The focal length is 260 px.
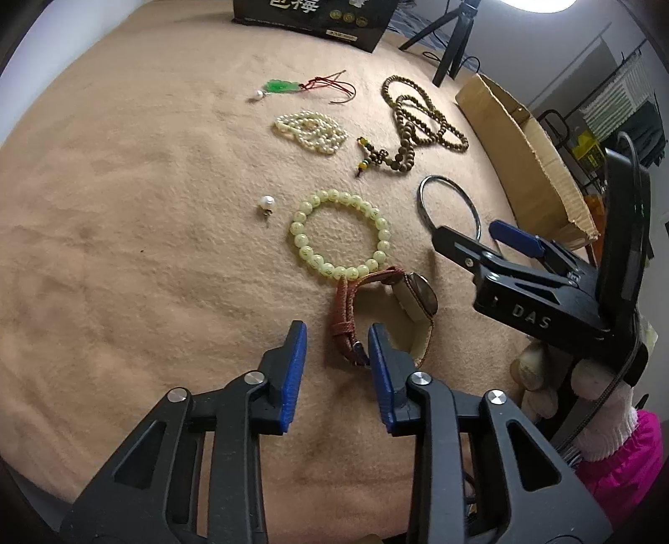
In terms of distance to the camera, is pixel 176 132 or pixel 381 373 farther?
pixel 176 132

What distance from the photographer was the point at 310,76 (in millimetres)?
211

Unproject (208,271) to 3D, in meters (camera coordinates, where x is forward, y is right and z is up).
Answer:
(0.123, -0.066, -0.004)

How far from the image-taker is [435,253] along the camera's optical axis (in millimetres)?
173

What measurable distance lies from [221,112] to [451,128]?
24.8 cm

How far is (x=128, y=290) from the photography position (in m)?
0.103

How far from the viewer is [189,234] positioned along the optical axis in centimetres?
12.5

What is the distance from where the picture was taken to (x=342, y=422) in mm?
116

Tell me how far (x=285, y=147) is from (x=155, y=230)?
0.336ft

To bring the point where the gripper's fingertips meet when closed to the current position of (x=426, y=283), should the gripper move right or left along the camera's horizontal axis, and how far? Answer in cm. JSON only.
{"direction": "right", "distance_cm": 5.1}

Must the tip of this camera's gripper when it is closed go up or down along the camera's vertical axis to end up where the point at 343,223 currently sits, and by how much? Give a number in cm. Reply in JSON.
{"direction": "up", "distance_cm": 6.0}

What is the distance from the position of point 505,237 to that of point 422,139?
0.388ft

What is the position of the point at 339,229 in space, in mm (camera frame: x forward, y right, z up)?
(156, 3, 21)

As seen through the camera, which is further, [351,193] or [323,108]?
[323,108]

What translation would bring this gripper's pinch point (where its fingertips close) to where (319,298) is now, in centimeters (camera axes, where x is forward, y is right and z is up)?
(0.7, -0.8, 1.7)

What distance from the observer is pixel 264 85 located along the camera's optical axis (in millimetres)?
185

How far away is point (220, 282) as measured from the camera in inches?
4.85

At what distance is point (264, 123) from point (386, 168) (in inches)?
3.92

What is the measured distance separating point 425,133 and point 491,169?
3.98 inches

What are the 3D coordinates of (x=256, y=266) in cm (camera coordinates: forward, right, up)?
(13.2, -4.2, -0.1)

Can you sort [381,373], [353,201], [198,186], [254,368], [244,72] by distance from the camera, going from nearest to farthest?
[381,373] → [254,368] → [198,186] → [353,201] → [244,72]

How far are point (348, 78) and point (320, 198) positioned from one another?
0.598 ft

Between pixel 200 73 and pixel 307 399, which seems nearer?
pixel 307 399

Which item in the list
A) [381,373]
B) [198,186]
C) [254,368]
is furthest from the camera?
[198,186]

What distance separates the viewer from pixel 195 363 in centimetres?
10.6

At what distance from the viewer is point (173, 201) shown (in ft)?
0.416

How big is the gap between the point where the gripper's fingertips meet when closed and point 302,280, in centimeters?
3.2
